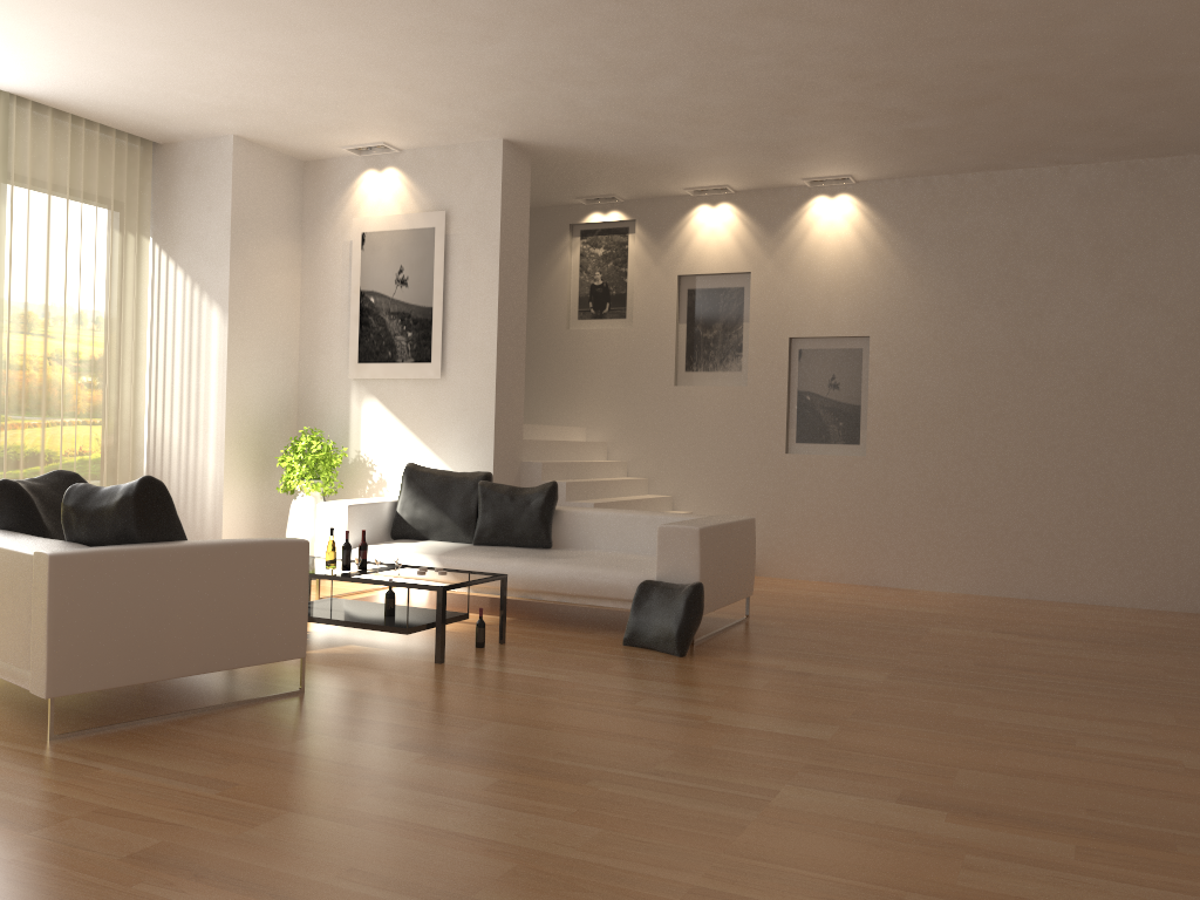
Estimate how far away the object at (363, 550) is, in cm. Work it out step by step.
Opposite edges: (363, 529), (362, 572)
True size ≈ 26.6 cm
Apparent size = √((363 − 362)² + (572 − 529)²) = 43 px
Focal length ≈ 1040 px
Depth = focal length × true size / apparent size = 1040 × 26.6 / 43 = 643.3 cm
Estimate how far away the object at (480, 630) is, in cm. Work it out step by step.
Opposite edges: (480, 607), (480, 648)
True size ≈ 24.6 cm
Apparent size = 648 − 607 = 41 px
Depth = focal length × true size / apparent size = 1040 × 24.6 / 41 = 624.0 cm
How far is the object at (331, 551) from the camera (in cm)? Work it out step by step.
Opposite edges: (330, 527), (330, 570)
True size ≈ 26.2 cm
Apparent size = 570 − 527 = 43 px
Depth = focal length × true size / apparent size = 1040 × 26.2 / 43 = 633.7 cm
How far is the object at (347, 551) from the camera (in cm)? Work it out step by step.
Opposite edges: (348, 531), (345, 571)
True size ≈ 24.9 cm
Apparent size = √((348 − 345)² + (571 − 531)²) = 40 px
Depth = focal length × true size / apparent size = 1040 × 24.9 / 40 = 647.4 cm
